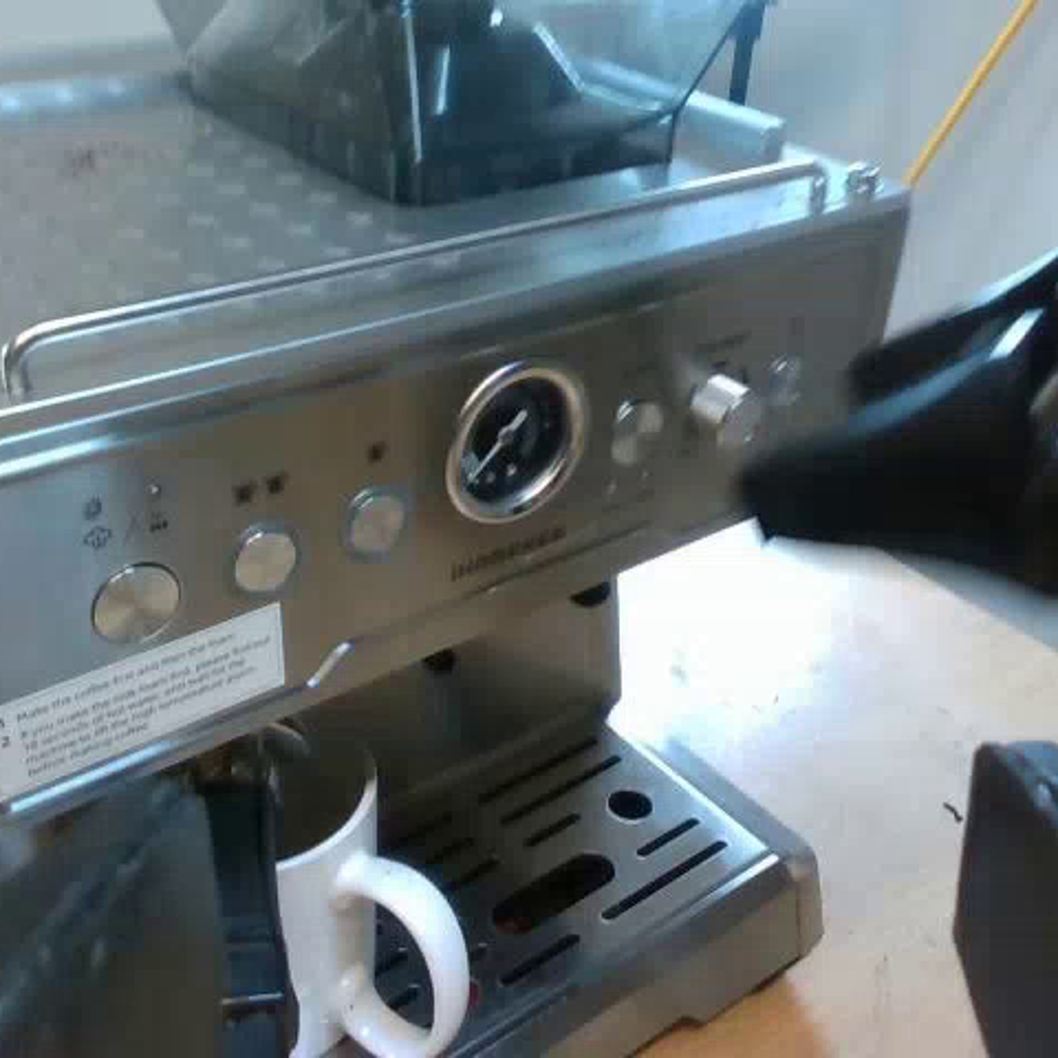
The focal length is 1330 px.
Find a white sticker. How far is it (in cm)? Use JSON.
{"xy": [133, 695], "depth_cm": 29.3}
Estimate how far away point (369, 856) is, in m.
0.411
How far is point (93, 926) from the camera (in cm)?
9.1
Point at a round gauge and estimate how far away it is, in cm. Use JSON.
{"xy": [516, 439], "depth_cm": 34.1}
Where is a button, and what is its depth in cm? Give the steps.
Position in the image: (265, 554)
Edges: (257, 594), (273, 530)
Size in pixels = √((273 − 257)² + (594 − 530)²) = 66 px
Physical size ≈ 1.6 cm
Depth = focal length × physical size ÷ size in pixels = 1330 × 1.6 ÷ 66 = 32.2 cm
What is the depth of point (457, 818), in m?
0.541
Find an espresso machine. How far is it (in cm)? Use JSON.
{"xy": [378, 331], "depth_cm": 29.8}
